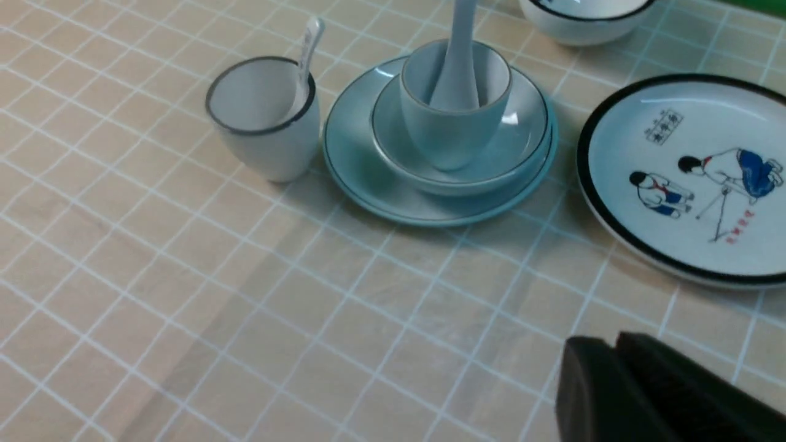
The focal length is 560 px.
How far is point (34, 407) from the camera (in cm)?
36.1
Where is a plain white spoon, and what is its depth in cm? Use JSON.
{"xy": [454, 97], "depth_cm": 39.2}
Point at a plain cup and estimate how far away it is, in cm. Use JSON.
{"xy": [271, 140], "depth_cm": 37.7}
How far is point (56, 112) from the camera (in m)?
0.503
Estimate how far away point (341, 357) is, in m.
0.365
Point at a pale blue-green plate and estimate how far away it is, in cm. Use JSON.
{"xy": [381, 192], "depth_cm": 42.2}
